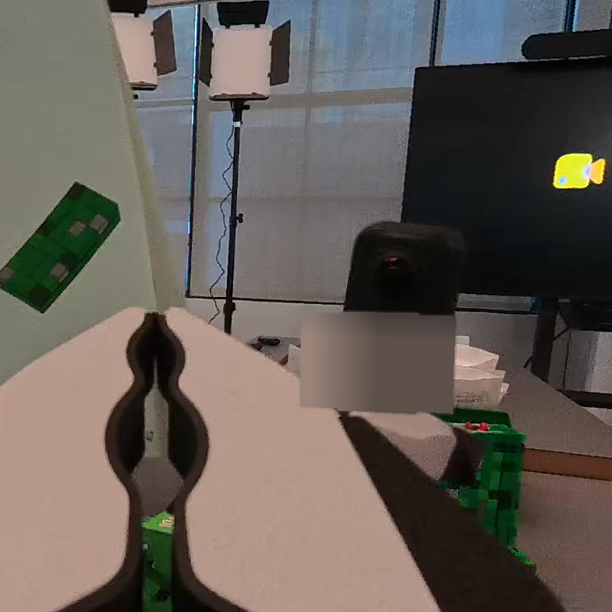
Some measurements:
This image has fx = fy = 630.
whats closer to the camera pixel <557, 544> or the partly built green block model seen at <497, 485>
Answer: the partly built green block model seen at <497, 485>
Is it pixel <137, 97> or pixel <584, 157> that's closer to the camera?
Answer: pixel <584, 157>
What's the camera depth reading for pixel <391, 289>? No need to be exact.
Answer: 286 mm
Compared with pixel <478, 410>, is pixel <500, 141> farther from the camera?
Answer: yes
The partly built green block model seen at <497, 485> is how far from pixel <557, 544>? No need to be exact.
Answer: 204 mm
